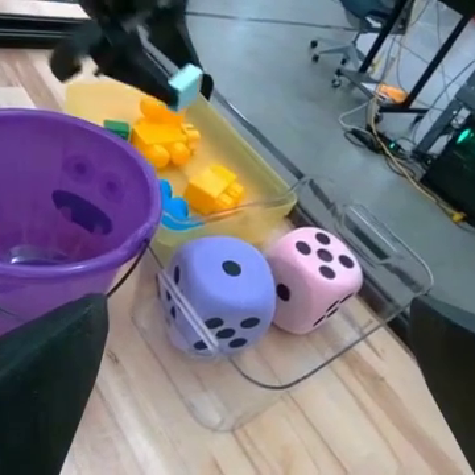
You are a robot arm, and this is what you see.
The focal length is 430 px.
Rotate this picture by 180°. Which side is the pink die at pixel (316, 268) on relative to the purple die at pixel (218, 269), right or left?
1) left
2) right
1
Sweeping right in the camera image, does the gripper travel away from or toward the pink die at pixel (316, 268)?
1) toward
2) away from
1
